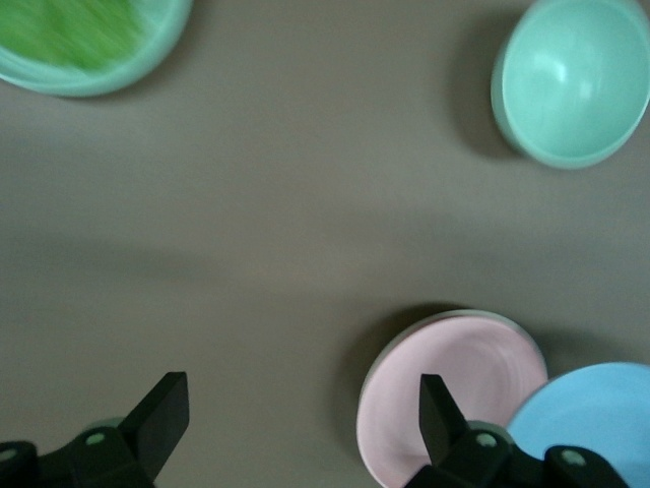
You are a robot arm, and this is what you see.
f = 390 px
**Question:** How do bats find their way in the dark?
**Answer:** Many bats make high-pitched sounds and listen for the echoes.

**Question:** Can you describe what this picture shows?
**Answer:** Two black gripper fingers reach over a plain grey-brown surface with mint green, pink and blue dishes around the edges, one of them holding something bright green.

**Question:** Distance of the point at pixel (599, 417) from the lens? [cm]
**Answer:** 35.0 centimeters

**Question:** Give me the depth of the mint bowl at pixel (573, 81). [cm]
**Answer:** 35.4 centimeters

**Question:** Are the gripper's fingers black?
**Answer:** Yes, they are black.

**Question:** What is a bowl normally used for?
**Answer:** Holding or serving food

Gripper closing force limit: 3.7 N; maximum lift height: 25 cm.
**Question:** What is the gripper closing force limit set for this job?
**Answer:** 3.7 N

